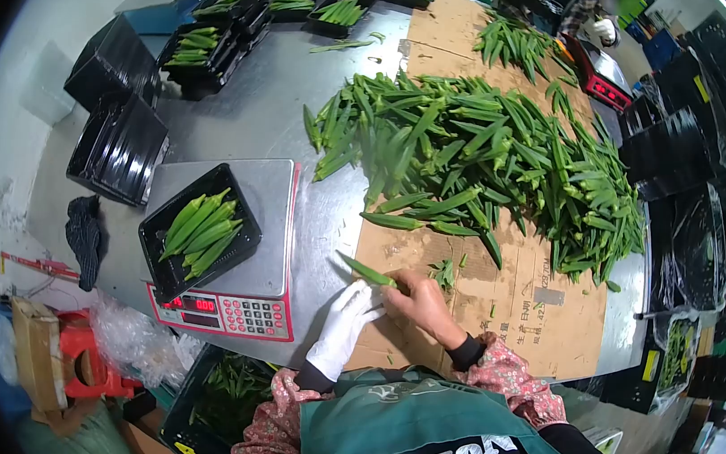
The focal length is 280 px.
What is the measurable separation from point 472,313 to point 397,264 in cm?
18.0

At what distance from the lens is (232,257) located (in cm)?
38.3

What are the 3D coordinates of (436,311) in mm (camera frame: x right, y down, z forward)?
(103, 120, 368)

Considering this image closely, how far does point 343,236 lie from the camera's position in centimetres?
51.1

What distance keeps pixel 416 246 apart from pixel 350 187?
172 mm

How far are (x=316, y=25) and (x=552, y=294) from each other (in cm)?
91.4

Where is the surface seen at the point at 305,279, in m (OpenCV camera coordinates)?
(-0.106, 0.096, 0.492)

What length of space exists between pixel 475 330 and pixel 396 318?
16.4 centimetres

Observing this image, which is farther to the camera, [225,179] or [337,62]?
[337,62]

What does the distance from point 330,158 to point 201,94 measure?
0.422 meters

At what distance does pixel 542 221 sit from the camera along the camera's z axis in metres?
0.544

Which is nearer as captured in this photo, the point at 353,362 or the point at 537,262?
the point at 353,362

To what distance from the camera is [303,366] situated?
36.3cm

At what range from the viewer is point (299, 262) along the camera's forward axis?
502 mm

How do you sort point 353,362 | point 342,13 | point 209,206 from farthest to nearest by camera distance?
point 342,13
point 353,362
point 209,206

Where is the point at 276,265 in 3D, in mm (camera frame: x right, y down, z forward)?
(-128, 57, 392)

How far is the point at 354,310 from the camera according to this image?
15.25 inches

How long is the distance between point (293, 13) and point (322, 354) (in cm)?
82.9

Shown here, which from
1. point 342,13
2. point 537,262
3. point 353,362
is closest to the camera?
point 353,362

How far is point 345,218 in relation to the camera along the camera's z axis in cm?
52.2

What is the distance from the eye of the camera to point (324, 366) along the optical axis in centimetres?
35.5

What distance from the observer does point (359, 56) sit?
1.965ft

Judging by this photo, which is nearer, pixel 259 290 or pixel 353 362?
pixel 259 290
